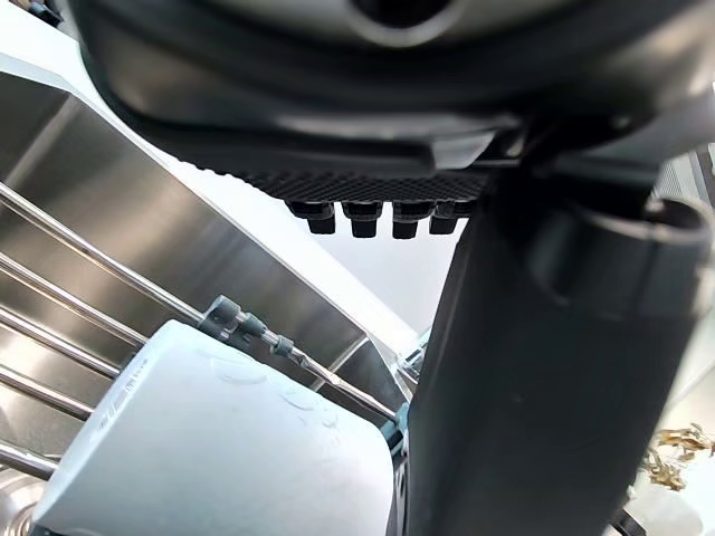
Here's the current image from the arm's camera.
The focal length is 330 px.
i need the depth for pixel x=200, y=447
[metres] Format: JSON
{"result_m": 0.106}

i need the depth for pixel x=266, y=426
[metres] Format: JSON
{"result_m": 0.121}

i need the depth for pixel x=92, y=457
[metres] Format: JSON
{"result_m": 0.092}

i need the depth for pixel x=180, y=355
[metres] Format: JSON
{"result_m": 0.115}

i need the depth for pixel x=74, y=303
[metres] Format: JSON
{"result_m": 0.188}

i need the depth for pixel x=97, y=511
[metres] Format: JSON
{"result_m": 0.092}

